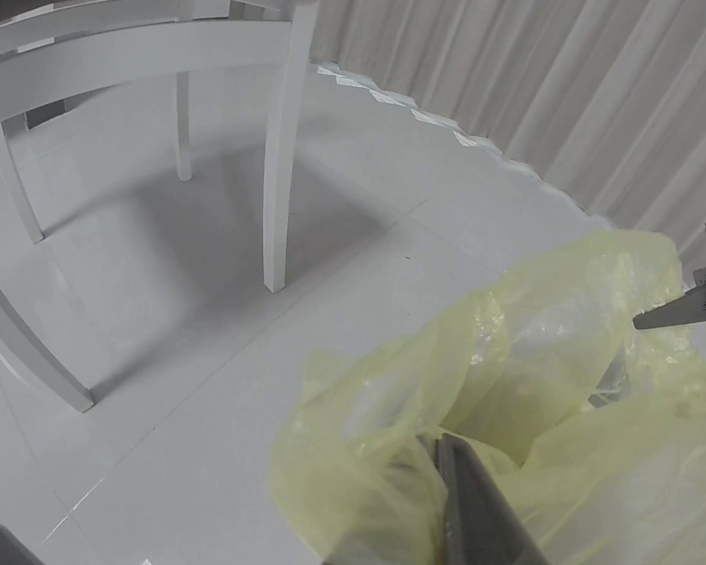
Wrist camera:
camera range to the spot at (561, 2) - 0.730 meters
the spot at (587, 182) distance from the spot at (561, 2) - 0.694 meters
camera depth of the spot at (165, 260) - 0.542 meters
